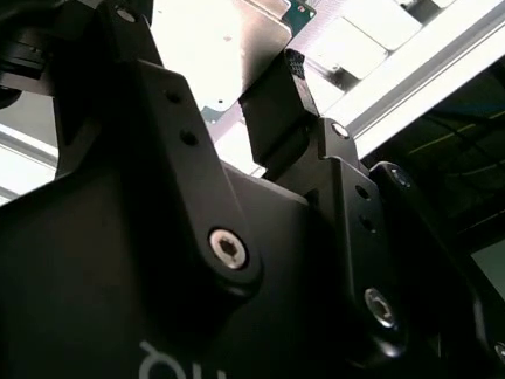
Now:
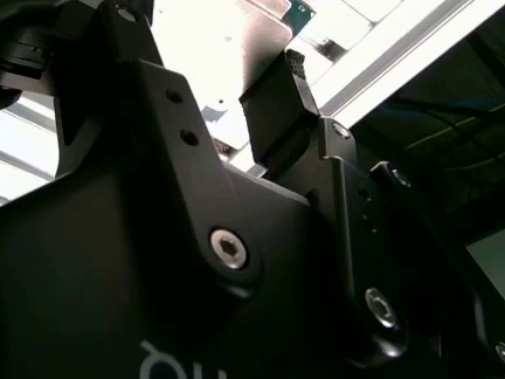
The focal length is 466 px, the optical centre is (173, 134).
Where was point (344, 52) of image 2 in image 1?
[356, 81]
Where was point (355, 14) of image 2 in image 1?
[371, 42]
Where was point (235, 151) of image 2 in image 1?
hidden
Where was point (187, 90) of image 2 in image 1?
on the gripper
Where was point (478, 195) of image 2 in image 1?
[480, 201]
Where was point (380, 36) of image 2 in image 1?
[396, 65]
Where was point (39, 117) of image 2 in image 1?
[26, 146]
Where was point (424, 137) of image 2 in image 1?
[427, 143]
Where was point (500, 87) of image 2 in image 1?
[504, 92]
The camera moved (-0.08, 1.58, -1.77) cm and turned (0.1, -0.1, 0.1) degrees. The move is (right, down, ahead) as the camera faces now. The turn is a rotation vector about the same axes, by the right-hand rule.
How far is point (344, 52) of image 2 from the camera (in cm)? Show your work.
In image 1: (356, 81)
Lens distortion: small
Without the rotation = (356, 81) rotated by (-0.1, 0.1, -0.1) degrees = (357, 81)
Disparity in y = 81 − 52 = 29 px
Pixels from centre = 81 − 134 = -53 px
Depth = (focal length × move down − pixels from centre × move ahead) / disparity = (466 × 1.58 − (-53) × (-1.77)) / 29 = (736.28 − 93.81) / 29 = 642.47 / 29 = 22.2 cm
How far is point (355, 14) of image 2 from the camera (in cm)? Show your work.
In image 1: (371, 42)
Lens distortion: small
Without the rotation = (371, 42) rotated by (-0.1, 0.1, -0.1) degrees = (372, 42)
Disparity in y = 42 − 14 = 28 px
Pixels from centre = 42 − 134 = -92 px
Depth = (focal length × move down − pixels from centre × move ahead) / disparity = (466 × 1.58 − (-92) × (-1.77)) / 28 = (736.28 − 162.84) / 28 = 573.44 / 28 = 20.5 cm
